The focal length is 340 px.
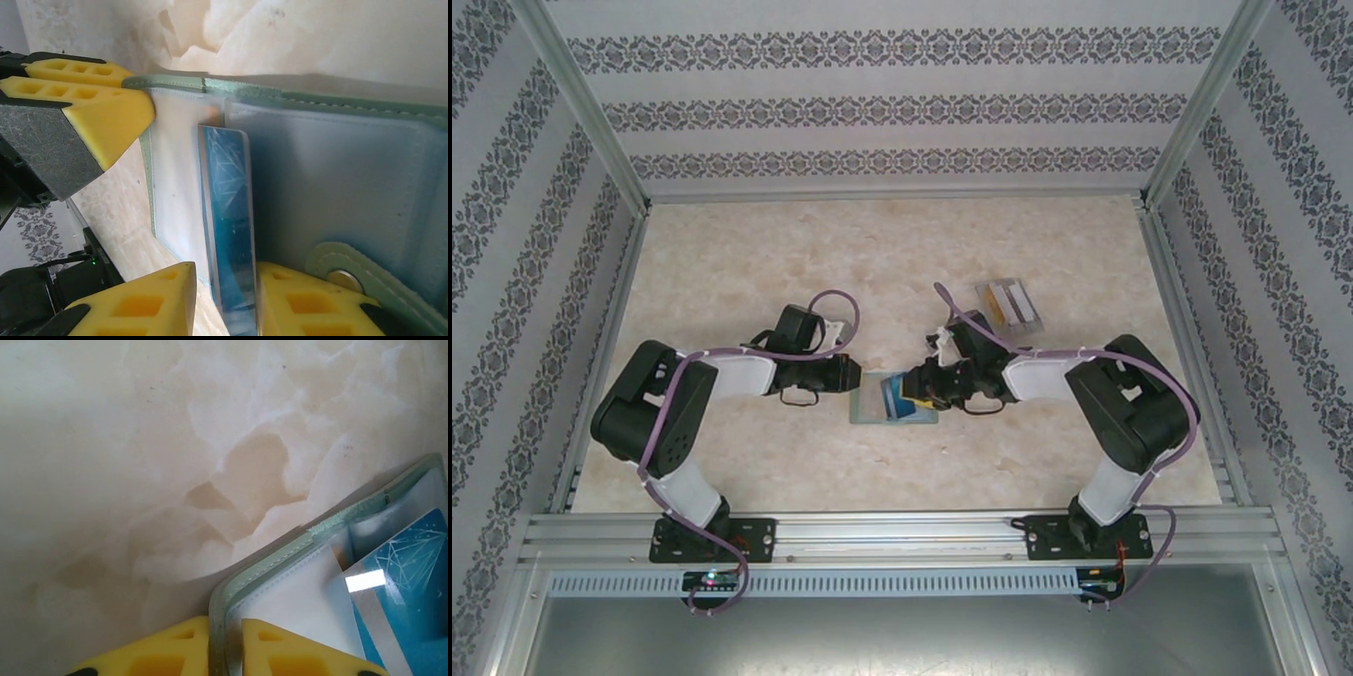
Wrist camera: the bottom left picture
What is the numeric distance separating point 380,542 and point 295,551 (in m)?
0.043

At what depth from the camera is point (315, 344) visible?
12.1cm

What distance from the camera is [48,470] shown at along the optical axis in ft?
0.241

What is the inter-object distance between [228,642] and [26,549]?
0.184 ft

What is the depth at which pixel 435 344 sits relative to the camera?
0.558 ft

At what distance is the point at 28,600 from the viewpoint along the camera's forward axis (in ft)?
0.233

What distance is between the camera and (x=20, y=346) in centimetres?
7.0

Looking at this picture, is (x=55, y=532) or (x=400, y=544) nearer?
(x=55, y=532)

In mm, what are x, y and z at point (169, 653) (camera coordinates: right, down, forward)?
(-11, 30, 71)

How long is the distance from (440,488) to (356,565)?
0.278ft

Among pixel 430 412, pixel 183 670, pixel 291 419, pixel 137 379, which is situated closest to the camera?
pixel 183 670

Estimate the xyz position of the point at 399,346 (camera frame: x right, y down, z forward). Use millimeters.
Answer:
(79, -72, 152)

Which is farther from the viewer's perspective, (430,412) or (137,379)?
(430,412)

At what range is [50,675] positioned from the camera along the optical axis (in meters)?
0.073

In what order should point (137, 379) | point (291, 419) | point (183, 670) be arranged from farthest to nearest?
point (291, 419)
point (137, 379)
point (183, 670)

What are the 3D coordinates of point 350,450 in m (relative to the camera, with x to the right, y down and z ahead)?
(0.049, -0.022, 0.132)

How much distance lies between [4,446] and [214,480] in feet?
0.166

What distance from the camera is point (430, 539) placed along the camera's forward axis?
12.6cm

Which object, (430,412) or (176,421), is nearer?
(176,421)

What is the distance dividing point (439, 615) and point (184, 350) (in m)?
0.130

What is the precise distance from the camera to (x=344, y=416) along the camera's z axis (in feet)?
0.425

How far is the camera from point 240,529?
0.102 metres
